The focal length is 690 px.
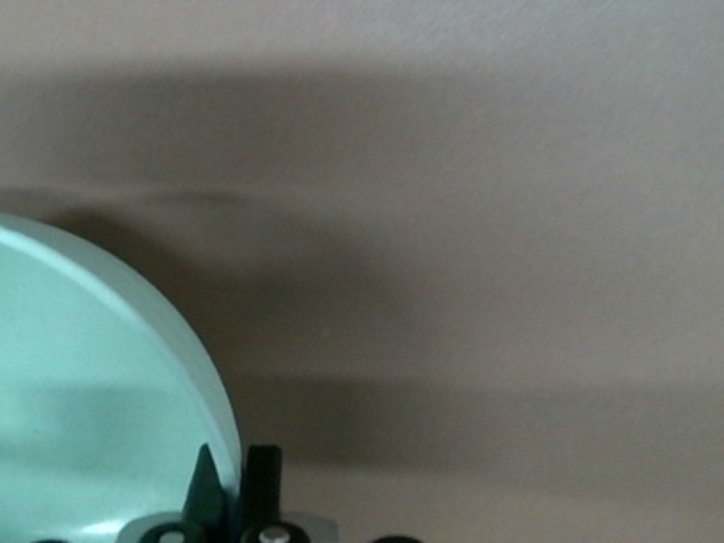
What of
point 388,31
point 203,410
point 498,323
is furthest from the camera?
point 498,323

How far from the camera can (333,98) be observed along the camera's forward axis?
0.536ft

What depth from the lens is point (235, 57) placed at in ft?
0.524

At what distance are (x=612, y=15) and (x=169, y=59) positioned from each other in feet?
0.338

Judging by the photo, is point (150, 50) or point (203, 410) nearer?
point (203, 410)

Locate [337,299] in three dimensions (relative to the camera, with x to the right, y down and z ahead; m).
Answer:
(-0.007, 0.007, 0.180)

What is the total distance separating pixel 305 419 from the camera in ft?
0.625

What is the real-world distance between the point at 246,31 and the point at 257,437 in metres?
0.108

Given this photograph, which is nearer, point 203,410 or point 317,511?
point 203,410

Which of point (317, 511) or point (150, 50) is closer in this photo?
point (150, 50)

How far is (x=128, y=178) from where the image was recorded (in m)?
0.169

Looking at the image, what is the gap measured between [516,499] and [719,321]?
71mm

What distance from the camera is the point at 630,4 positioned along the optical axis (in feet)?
0.517

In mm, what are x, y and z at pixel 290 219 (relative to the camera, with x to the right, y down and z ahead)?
(-18, -13, 173)

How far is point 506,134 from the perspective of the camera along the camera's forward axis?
0.546 feet

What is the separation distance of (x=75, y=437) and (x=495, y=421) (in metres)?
0.113

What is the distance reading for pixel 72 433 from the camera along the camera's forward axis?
0.180 metres

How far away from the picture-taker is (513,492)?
0.649 feet

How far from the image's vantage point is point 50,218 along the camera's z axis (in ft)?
0.563

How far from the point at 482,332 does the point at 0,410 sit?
12.9cm

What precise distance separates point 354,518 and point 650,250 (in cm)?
10.7

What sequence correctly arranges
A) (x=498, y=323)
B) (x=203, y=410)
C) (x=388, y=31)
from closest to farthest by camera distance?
(x=203, y=410), (x=388, y=31), (x=498, y=323)

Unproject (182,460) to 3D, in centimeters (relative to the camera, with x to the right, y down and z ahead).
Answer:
(-4.7, 4.9, 17.8)
